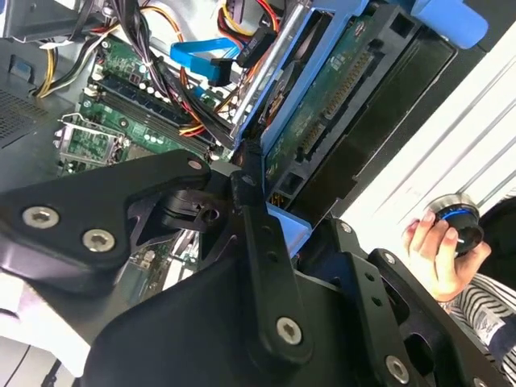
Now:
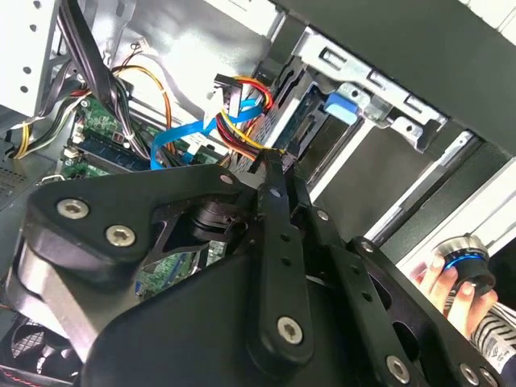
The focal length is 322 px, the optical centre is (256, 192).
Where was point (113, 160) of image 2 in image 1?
[130, 97]
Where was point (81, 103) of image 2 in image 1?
[102, 43]
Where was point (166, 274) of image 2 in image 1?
hidden
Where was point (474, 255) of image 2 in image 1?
[465, 211]
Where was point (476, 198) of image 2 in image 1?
[467, 155]
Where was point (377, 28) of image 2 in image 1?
out of view
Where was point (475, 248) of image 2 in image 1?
[465, 204]
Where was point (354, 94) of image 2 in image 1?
out of view
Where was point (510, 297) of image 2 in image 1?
[501, 273]
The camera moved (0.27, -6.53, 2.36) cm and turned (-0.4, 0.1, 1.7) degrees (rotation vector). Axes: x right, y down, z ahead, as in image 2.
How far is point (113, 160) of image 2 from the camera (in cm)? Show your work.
Match in image 1: (130, 97)
Lens distortion: small
Without the rotation = (130, 97) rotated by (0.4, -0.1, -1.7) degrees = (126, 98)
Parallax in y = 98 - 160 = -62 px
Pixels from centre = 98 - 192 = -94 px
Depth = (focal length · move down - pixels from centre · move ahead) / parallax = (322 · (-6.53) - (-94) · 2.36) / (-62) = (-2102.66 - (-221.84)) / (-62) = -1880.82 / (-62) = 30.3 cm
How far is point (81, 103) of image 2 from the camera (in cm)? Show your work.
Match in image 1: (102, 43)
Lens distortion: small
Without the rotation = (102, 43) rotated by (0.4, -0.1, -1.7) degrees = (96, 45)
Parallax in y = 45 - 103 = -58 px
Pixels from centre = 45 - 192 = -147 px
Depth = (focal length · move down - pixels from centre · move ahead) / parallax = (322 · (-6.53) - (-147) · 2.36) / (-58) = (-2102.66 - (-346.92)) / (-58) = -1755.74 / (-58) = 30.3 cm
